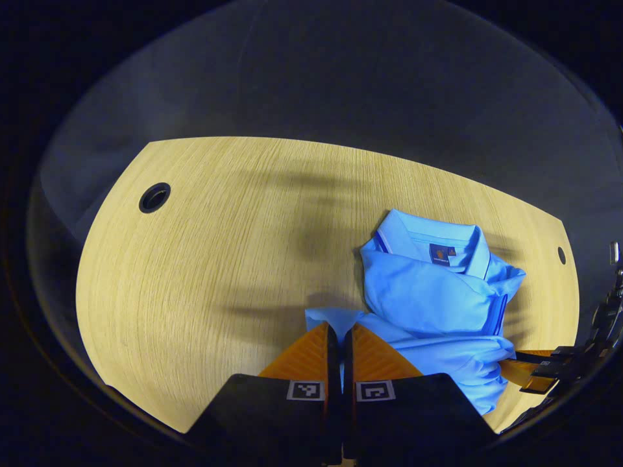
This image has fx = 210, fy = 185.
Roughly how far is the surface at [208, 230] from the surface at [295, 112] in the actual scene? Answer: 0.203 m
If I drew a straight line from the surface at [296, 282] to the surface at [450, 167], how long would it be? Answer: 0.301 m
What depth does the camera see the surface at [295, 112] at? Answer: 0.236 m
